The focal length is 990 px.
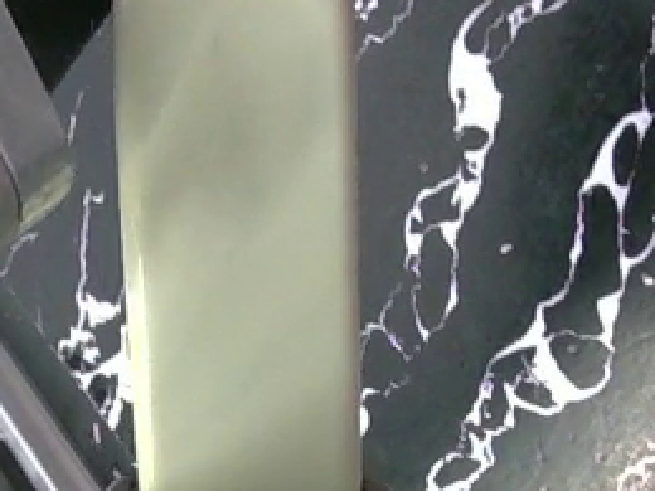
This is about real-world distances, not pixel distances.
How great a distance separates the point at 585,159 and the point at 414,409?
81 mm

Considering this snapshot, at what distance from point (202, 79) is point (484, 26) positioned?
17.7 cm

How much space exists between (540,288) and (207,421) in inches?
6.10

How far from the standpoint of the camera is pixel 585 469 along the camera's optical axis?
242 mm

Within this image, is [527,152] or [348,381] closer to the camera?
[348,381]

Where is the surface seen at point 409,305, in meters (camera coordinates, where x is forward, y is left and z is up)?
(0.281, -0.023, -0.018)

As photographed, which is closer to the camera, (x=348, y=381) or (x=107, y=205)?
(x=348, y=381)

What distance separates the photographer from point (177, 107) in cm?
11.0

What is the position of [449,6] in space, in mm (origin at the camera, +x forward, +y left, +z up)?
(282, -33, 64)

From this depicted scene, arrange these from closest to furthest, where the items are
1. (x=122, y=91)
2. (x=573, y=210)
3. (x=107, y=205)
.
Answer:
(x=122, y=91) < (x=573, y=210) < (x=107, y=205)

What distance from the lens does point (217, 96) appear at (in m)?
0.111

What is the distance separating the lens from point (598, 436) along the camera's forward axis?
24.1cm

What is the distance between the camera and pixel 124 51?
11.0 cm

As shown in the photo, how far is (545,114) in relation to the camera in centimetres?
26.0

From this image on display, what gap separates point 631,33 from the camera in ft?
0.811

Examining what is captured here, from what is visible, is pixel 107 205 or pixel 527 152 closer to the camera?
pixel 527 152

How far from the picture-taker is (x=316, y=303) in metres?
0.116

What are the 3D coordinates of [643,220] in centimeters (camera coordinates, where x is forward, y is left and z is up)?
(24.0, -7.4, 0.5)

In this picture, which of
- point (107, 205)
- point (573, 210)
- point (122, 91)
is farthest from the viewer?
point (107, 205)

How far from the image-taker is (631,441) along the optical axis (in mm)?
236

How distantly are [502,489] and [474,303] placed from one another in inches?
1.97

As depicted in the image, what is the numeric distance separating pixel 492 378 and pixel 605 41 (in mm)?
88

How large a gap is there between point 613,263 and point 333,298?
0.475 ft
